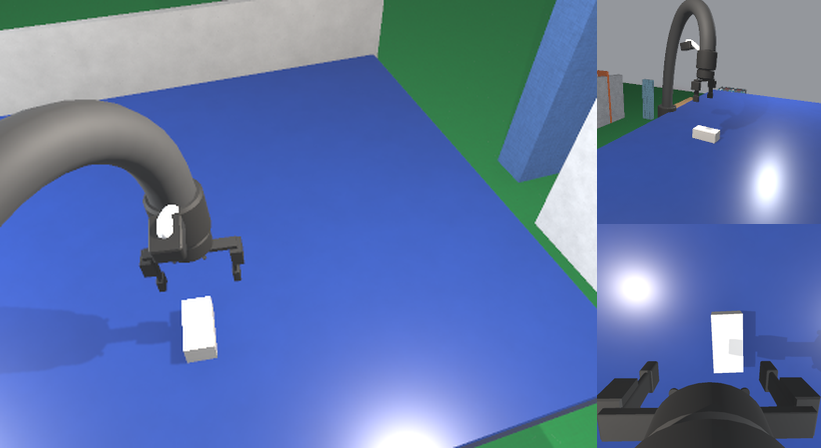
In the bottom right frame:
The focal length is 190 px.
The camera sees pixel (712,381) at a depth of 12.5 inches.
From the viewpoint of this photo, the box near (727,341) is 10.4 inches away.
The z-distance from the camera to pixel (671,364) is 12.3 inches.
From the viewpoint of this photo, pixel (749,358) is 12.0 inches away.
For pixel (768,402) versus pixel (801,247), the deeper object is pixel (768,402).
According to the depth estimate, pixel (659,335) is 11.9 inches from the camera.
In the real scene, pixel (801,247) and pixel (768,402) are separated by 9.7 inches, point to point.
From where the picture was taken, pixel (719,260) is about 10.6 inches away.
